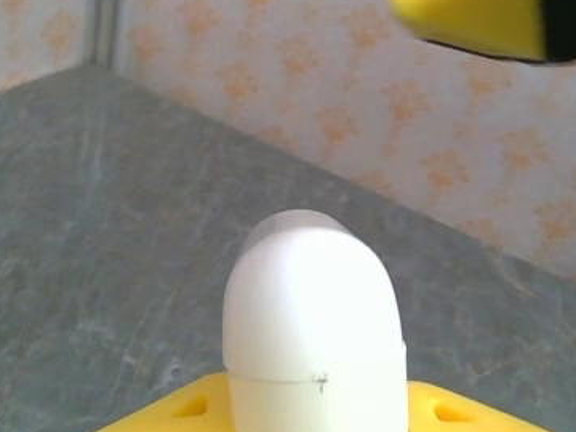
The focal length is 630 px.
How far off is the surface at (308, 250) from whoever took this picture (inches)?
Roughly 2.9in from the viewpoint.
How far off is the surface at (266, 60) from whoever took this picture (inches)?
Roughly 30.2in from the viewpoint.
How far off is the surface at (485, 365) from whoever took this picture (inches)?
Roughly 20.7in from the viewpoint.
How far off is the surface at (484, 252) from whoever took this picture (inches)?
Roughly 26.4in from the viewpoint.
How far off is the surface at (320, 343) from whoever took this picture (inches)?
Roughly 2.7in from the viewpoint.
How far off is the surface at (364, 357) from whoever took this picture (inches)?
Roughly 2.7in from the viewpoint.
